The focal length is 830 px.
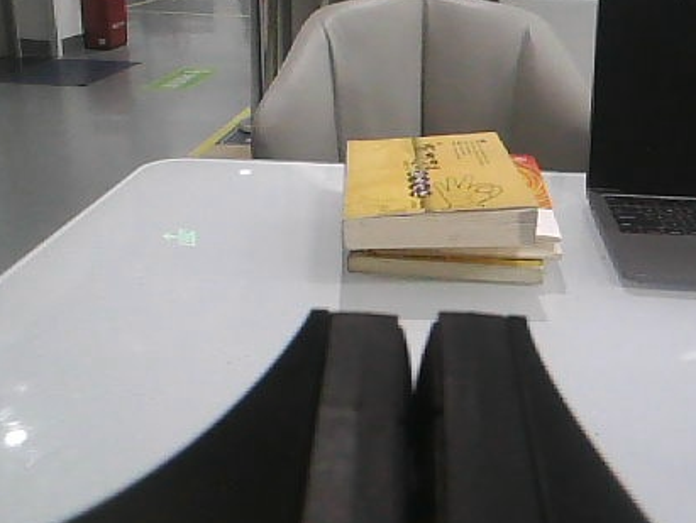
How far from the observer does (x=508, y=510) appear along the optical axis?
76mm

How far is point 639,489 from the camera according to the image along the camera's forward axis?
419mm

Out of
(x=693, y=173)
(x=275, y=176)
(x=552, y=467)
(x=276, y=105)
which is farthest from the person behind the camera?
(x=276, y=105)

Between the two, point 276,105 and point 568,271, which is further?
point 276,105

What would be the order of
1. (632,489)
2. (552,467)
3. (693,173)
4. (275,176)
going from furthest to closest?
(275,176), (693,173), (632,489), (552,467)

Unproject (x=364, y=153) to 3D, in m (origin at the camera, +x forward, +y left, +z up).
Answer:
(0.756, -0.015, 0.099)

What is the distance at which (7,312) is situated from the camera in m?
0.612

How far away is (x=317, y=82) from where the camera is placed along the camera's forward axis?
114.4 centimetres

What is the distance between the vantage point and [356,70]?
117.2cm

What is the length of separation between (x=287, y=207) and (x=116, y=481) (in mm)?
405

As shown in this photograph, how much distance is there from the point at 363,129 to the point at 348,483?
1122 mm

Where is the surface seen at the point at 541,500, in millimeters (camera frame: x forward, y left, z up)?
(78, -18, -22)

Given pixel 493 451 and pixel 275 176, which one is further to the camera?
pixel 275 176

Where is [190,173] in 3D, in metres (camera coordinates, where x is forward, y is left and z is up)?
(0.908, 0.169, 0.095)

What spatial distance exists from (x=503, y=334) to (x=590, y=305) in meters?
0.524

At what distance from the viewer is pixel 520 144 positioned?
1.147m

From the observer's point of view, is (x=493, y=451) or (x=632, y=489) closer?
(x=493, y=451)

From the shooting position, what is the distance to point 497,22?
1.167 metres

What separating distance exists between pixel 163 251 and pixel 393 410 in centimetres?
63.9

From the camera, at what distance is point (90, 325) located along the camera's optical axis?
59.2 centimetres

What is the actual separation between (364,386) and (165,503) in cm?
3.0

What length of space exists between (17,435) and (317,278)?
0.815 feet

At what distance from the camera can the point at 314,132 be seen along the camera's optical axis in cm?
113.6
